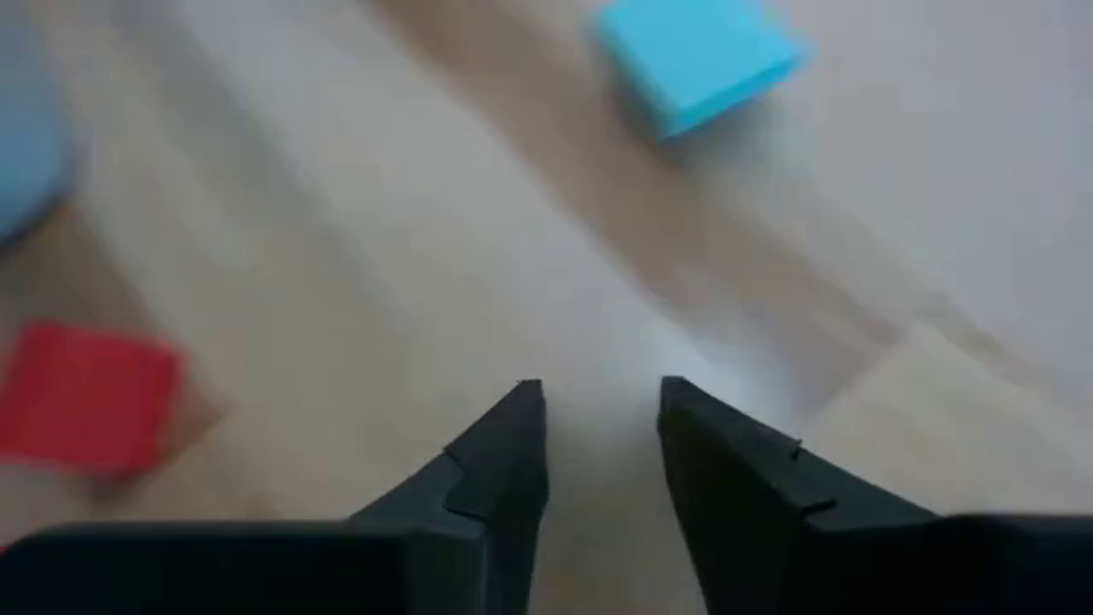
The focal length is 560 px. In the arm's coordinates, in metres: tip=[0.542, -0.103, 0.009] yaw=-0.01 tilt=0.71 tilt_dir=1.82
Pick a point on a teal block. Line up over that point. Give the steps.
Teal block: at (697, 60)
Where the gripper would land: (610, 409)
Offset right in the image ~ 0.022 m
Offset up in the image ~ 0.065 m
Image right, in the arm's axes = (cos(yaw), sin(yaw)) = (cos(-0.01), sin(-0.01)) = (1.000, -0.010)
Image up, in the arm's axes = (-sin(yaw), cos(yaw)) = (0.010, 1.000)
Move = offset right * image right + offset up * image up = 0.022 * (1.000, -0.010) + 0.065 * (0.010, 1.000) = (0.023, 0.065) m
Goal = tip + move = (0.542, -0.103) + (0.023, 0.065) = (0.565, -0.038) m
Distance to move = sqrt(0.023**2 + 0.065**2) = 0.069 m
Lined up already (within 0.02 m)? 0.069 >= 0.02, so no
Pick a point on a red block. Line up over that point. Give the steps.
Red block: at (86, 397)
Where the gripper would land: (610, 409)
Offset right in the image ~ -0.115 m
Offset up in the image ~ 0.004 m
Image right, in the arm's axes = (cos(yaw), sin(yaw)) = (cos(-0.01), sin(-0.01)) = (1.000, -0.010)
Image up, in the arm's axes = (-sin(yaw), cos(yaw)) = (0.010, 1.000)
Move = offset right * image right + offset up * image up = -0.115 * (1.000, -0.010) + 0.004 * (0.010, 1.000) = (-0.115, 0.005) m
Goal = tip + move = (0.542, -0.103) + (-0.115, 0.005) = (0.427, -0.098) m
Distance to move = sqrt((-0.115)**2 + 0.005**2) = 0.115 m
Lined up already (within 0.02 m)? 0.115 >= 0.02, so no
